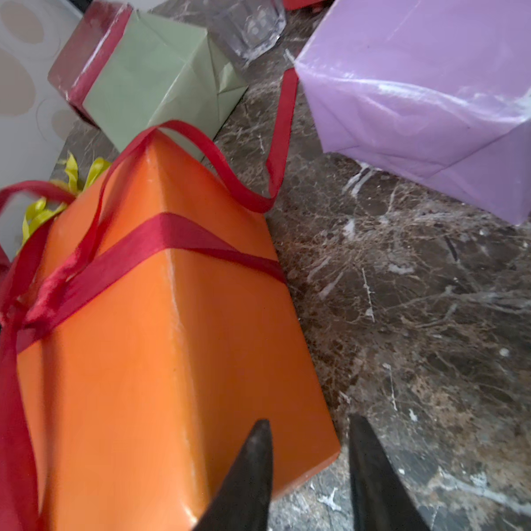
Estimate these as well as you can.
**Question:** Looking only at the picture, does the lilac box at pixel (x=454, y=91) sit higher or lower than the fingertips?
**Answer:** higher

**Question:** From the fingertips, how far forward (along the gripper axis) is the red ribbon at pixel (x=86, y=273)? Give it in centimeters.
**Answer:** 6.9 cm

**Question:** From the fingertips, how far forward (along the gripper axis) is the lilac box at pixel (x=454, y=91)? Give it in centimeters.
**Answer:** 7.5 cm

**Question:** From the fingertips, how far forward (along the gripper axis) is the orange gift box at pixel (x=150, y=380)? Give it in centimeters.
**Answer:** 1.8 cm

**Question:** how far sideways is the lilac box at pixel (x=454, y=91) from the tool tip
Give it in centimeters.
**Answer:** 5.8 cm to the right

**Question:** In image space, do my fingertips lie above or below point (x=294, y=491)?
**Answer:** above

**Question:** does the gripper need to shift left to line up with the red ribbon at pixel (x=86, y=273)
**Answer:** yes

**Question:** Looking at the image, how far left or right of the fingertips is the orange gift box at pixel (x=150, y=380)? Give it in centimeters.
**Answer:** 6.0 cm to the left

